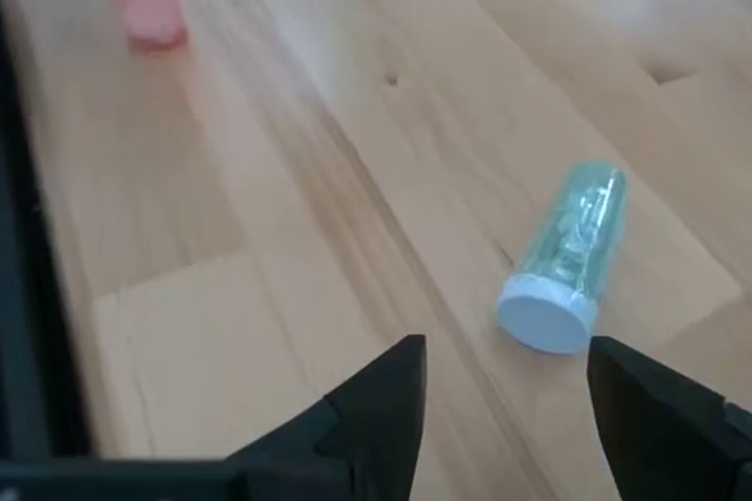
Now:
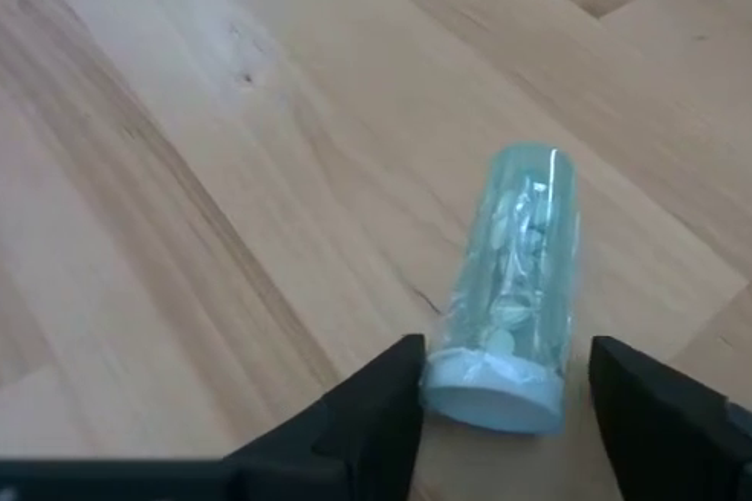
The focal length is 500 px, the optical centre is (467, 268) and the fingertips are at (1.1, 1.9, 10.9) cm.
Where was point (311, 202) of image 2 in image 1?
[430, 175]
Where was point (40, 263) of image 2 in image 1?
[240, 180]
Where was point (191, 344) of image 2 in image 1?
[343, 259]
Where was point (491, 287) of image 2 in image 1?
[552, 252]
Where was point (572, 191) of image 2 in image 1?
[623, 201]
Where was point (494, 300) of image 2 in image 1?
[555, 258]
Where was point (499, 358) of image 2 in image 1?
[555, 283]
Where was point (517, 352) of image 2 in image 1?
[568, 282]
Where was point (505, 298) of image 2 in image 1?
[563, 259]
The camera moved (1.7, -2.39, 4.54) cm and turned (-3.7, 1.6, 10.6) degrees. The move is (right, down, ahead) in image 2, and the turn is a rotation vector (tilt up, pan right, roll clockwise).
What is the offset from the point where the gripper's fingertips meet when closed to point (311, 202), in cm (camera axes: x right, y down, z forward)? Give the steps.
Same point in image 1: (430, 175)
Lens distortion: small
Without the rotation = (430, 175) rotated by (3.7, -1.6, -10.6) degrees = (396, 151)
Disparity in x = 396 - 311 = 85 px
Pixels from centre = 396 - 467 = -71 px
Depth = (focal length * move right - pixels from centre * move ahead) / disparity = (500 * 1.7 - (-71) * 4.54) / 85 = (850 - (-322.34)) / 85 = 1172.34 / 85 = 13.8 cm
Right of the camera = (x - centre x) * depth / focal length = (311 - 467) * 13.8 / 500 = -4.3 cm
Down from the camera = (y - centre y) * depth / focal length = (202 - 268) * 13.8 / 500 = -1.8 cm
From the fingertips = (right, down, depth) - fingertips = (-4.3, -1.8, 13.8) - (1.1, 1.9, 10.9) = (-5.4, -3.7, 2.9) cm
Between the fingers? no
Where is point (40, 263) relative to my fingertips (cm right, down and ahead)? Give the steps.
Same point in image 1: (240, 180)
Lens distortion: small
Without the rotation = (240, 180) rotated by (3.7, -1.6, -10.6) degrees = (205, 191)
Disparity in x = 205 - 40 = 165 px
Pixels from centre = 205 - 467 = -262 px
Depth = (focal length * move right - pixels from centre * move ahead) / disparity = (500 * 1.7 - (-262) * 4.54) / 165 = (850 - (-1189.48)) / 165 = 2039.48 / 165 = 12.4 cm
Right of the camera ~ -10.8 cm
Down from the camera ~ -0.1 cm
From the fingertips = (right, down, depth) - fingertips = (-10.8, -0.1, 12.4) - (1.1, 1.9, 10.9) = (-11.9, -2.0, 1.5) cm
Between the fingers? no
